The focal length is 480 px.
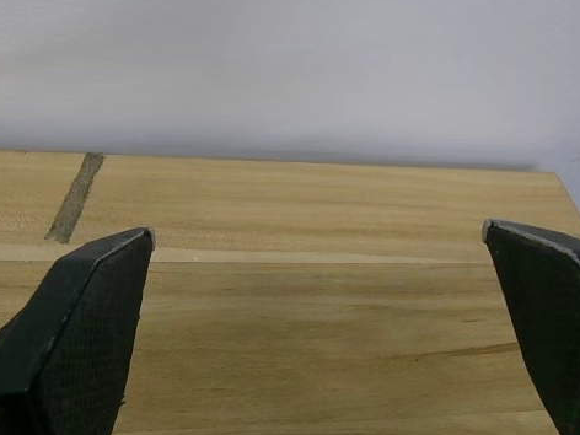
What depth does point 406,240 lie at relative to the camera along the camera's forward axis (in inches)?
8.21

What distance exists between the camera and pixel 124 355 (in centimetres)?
8.8

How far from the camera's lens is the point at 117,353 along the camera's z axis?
0.08 m

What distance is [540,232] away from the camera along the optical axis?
0.09 metres

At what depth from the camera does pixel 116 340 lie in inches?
3.21
